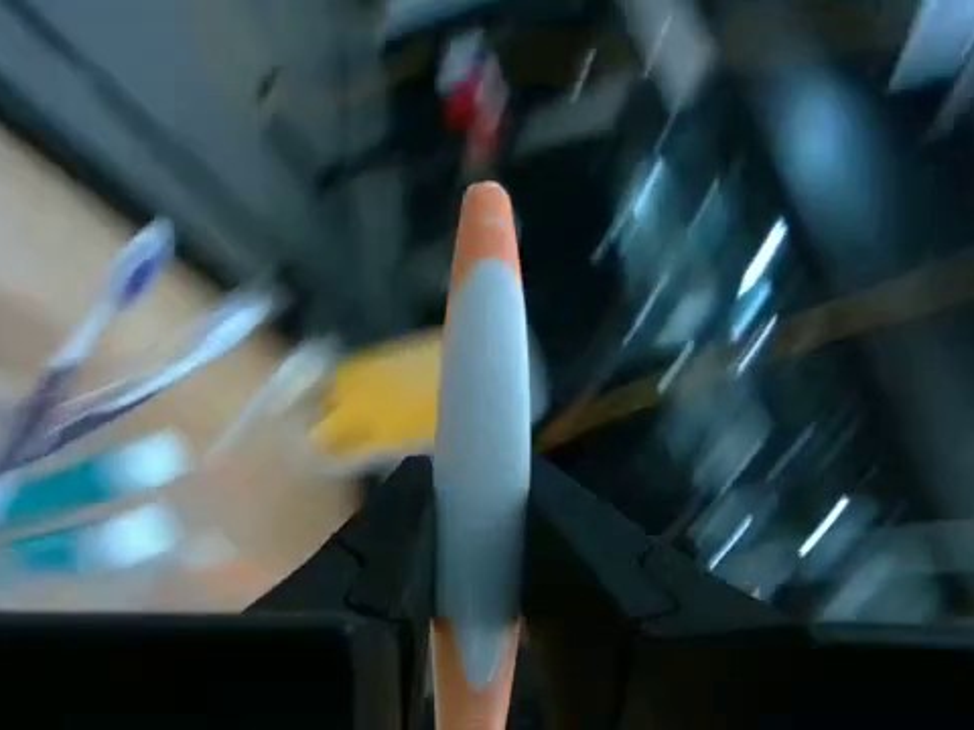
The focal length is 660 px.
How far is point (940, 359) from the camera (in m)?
2.843
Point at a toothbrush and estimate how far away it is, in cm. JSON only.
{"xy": [485, 412], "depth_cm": 9.4}
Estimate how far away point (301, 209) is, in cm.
292.1
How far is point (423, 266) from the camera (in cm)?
391.6
